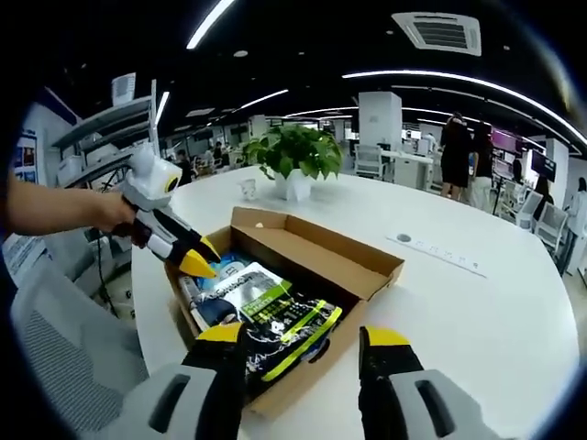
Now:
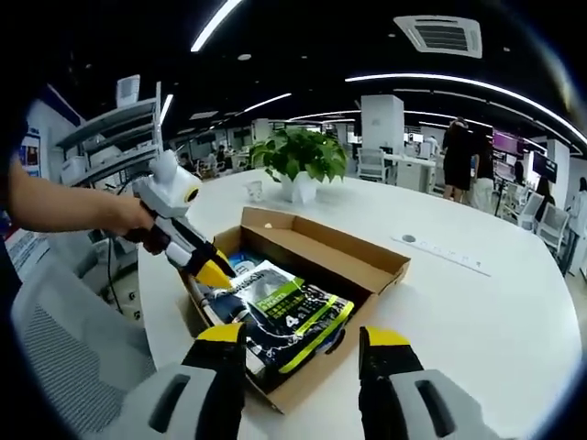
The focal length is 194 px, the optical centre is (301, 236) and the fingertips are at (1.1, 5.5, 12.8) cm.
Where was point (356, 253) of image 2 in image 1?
[348, 254]
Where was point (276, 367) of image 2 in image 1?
[259, 374]
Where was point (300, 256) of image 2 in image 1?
[288, 259]
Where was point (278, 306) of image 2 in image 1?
[264, 311]
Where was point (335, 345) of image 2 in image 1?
[320, 353]
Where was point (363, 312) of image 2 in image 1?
[352, 317]
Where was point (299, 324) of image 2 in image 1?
[285, 330]
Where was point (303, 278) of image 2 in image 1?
[290, 281]
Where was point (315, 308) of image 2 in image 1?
[302, 313]
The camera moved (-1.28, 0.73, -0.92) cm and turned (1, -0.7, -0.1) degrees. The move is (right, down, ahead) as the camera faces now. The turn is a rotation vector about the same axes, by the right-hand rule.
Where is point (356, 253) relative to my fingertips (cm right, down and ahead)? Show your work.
Same point in image 1: (348, 254)
Lens distortion: small
Corrected for the turn = (348, 254) rotated by (-1, 0.7, 0.1) degrees = (351, 258)
Shift in x = 351 - 356 = -5 px, too small to triangulate
Depth by eye: about 37.5 cm
Right of the camera: about 10.8 cm
Down from the camera: about 3.4 cm
From the fingertips = (right, down, depth) - fingertips = (10.8, 3.4, 37.5) - (1.1, 5.5, 12.8) = (9.7, -2.1, 24.7) cm
Between the fingers? no
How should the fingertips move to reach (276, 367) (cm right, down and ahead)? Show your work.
Same point in image 1: (259, 374)
Lens distortion: too large to triangulate
Depth by eye: about 14.6 cm
Right of the camera: about -2.3 cm
Down from the camera: about 11.9 cm
From the fingertips = (right, down, depth) - fingertips = (-2.3, 11.9, 14.6) - (1.1, 5.5, 12.8) = (-3.4, 6.4, 1.8) cm
Between the fingers? no
